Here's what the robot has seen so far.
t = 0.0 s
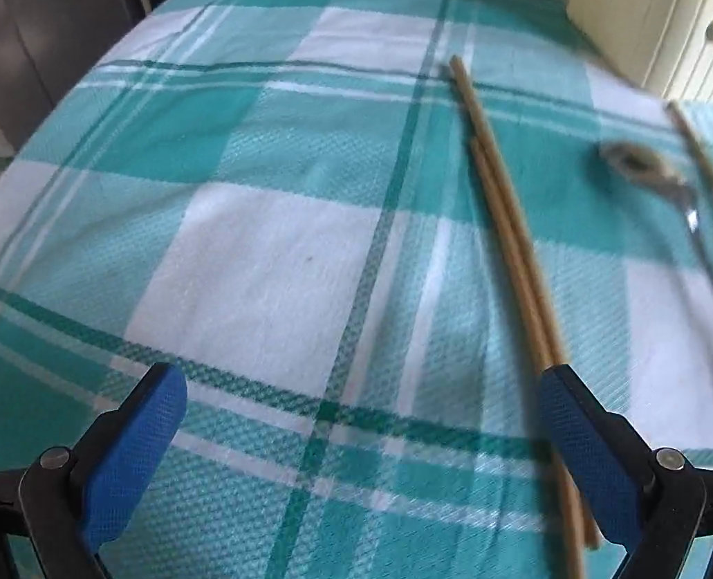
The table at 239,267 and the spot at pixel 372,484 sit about 0.09 m from each other.
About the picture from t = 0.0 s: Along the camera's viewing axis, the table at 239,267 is 0.15 m out.
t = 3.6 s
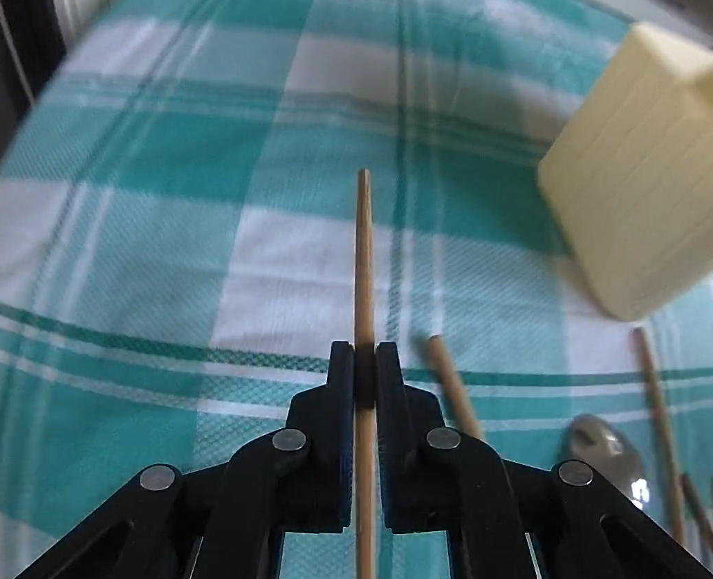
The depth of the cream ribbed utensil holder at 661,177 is 0.17 m.
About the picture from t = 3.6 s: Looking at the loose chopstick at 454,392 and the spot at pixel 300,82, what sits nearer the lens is the loose chopstick at 454,392.
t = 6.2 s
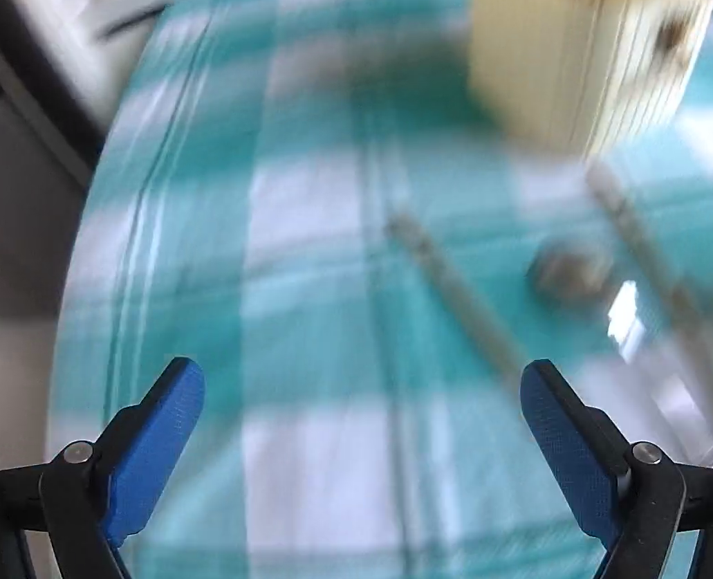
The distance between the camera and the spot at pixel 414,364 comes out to 0.22 m.
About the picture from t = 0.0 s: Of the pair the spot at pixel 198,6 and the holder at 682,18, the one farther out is the spot at pixel 198,6.
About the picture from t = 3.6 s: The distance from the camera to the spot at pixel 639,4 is 0.44 m.
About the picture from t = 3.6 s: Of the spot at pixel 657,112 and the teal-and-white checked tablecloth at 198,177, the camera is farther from the teal-and-white checked tablecloth at 198,177.
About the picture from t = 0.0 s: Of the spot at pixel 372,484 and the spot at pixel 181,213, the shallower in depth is the spot at pixel 372,484.
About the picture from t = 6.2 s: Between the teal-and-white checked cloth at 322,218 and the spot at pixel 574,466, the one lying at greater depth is the teal-and-white checked cloth at 322,218.
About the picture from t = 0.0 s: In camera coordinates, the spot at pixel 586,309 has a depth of 0.14 m.
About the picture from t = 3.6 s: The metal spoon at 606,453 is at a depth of 0.18 m.
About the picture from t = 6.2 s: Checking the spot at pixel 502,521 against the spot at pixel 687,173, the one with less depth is the spot at pixel 502,521.
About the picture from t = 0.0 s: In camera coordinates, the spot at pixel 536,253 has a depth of 0.15 m.
